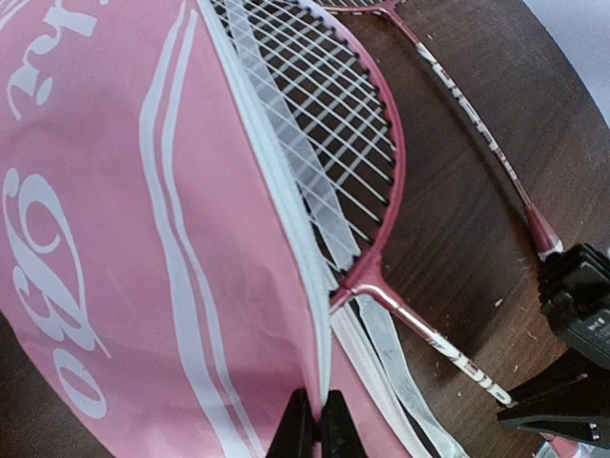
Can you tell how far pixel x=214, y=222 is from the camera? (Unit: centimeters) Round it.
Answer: 15 centimeters
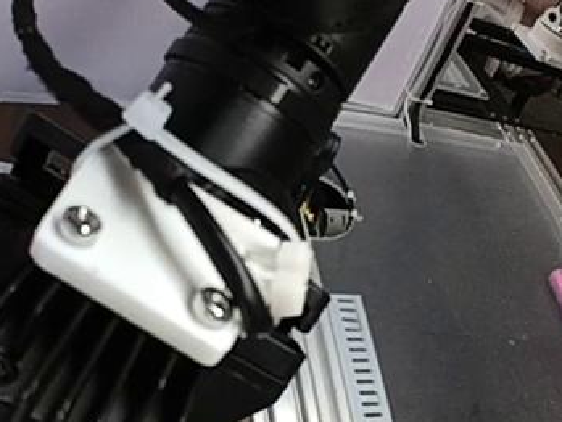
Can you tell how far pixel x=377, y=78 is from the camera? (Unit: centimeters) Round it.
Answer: 75 centimeters
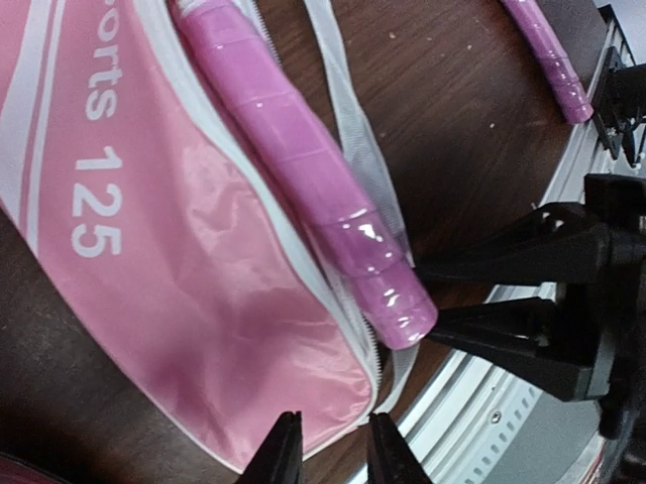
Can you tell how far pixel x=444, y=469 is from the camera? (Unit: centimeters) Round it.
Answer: 19 centimeters
